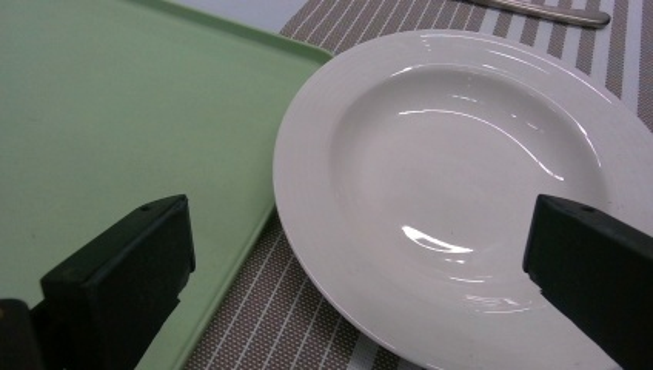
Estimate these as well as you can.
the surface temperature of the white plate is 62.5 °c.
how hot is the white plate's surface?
62.5 °c
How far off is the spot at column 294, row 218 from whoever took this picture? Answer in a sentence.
The distance from the camera to the spot at column 294, row 218 is 16.9cm.
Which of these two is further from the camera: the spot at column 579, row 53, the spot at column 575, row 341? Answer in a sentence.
In terms of distance to the camera, between the spot at column 579, row 53 and the spot at column 575, row 341 the larger belongs to the spot at column 579, row 53.
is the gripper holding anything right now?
no, nothing between the fingers
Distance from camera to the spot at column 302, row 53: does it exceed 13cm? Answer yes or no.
yes
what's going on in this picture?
a gripper's two black fingers are open above a table with an empty white plate, a green tray, a striped placemat and part of a metal utensil.
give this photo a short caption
table setting seen from a gripper
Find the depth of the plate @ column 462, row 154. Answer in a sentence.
Measured from the camera, the plate @ column 462, row 154 is 21.5cm away.
